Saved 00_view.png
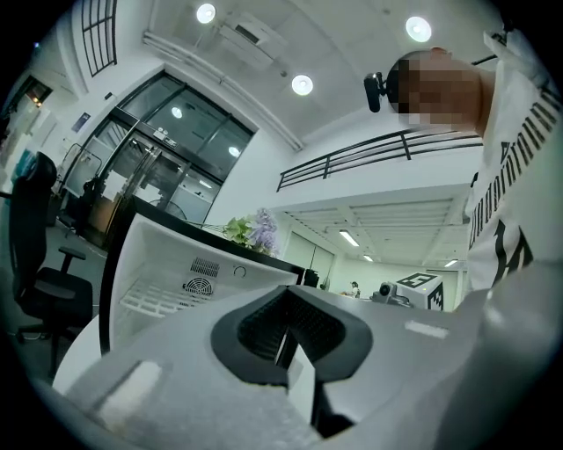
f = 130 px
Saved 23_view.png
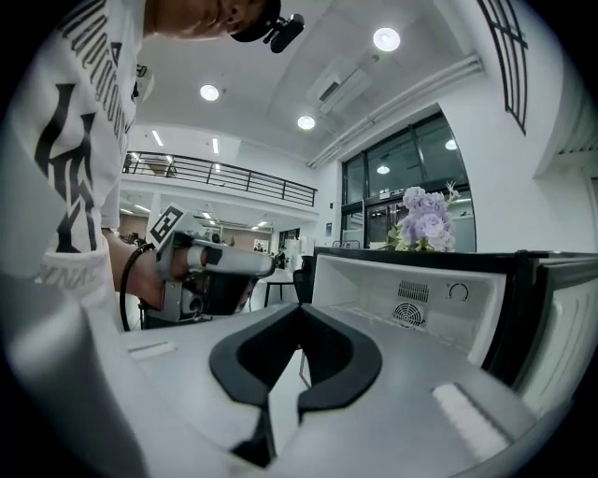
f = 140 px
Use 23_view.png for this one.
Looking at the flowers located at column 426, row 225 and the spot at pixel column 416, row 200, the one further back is the spot at pixel column 416, row 200.
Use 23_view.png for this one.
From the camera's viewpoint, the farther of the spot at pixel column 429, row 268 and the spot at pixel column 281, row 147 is the spot at pixel column 281, row 147.
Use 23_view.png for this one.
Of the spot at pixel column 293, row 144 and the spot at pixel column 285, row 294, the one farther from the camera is the spot at pixel column 293, row 144.
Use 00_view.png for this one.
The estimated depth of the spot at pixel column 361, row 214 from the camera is 2.55 m.
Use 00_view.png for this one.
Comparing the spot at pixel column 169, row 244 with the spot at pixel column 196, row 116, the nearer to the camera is the spot at pixel column 169, row 244.
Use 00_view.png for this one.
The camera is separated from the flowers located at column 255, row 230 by 0.31 m.
